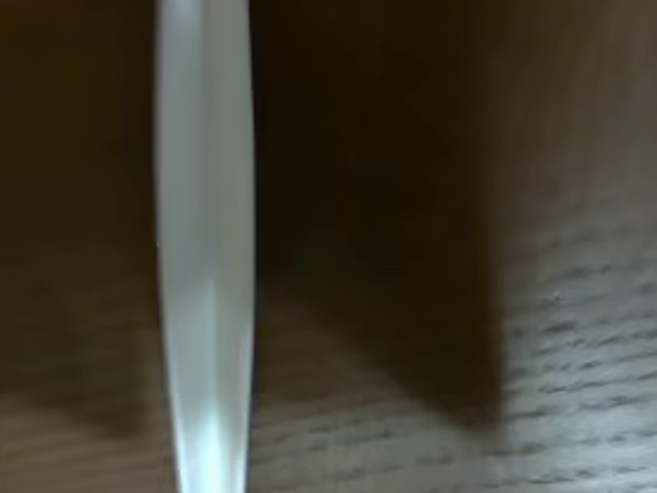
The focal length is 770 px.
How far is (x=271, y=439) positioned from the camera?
0.358ft

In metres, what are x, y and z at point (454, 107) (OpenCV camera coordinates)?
(0.015, -0.016, 0.092)

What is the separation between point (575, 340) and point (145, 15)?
0.221 feet

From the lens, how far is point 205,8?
0.09 metres

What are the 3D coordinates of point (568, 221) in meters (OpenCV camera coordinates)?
(0.030, -0.003, 0.096)

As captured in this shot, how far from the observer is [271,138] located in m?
0.09

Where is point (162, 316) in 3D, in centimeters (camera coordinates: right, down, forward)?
(-2.2, 1.0, 10.3)

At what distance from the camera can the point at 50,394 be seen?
0.11 meters

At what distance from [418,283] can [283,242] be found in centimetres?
1.8

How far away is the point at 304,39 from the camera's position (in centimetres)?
9.0

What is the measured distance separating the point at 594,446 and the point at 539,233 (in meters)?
0.03

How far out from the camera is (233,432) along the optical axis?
108 millimetres

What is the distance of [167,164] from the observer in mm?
96

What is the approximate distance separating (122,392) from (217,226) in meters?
0.03

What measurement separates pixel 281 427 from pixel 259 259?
0.084 feet

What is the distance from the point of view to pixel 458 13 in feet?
0.29

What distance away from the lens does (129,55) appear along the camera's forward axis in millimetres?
92

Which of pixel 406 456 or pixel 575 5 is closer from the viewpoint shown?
pixel 575 5

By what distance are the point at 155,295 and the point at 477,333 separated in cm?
4.3
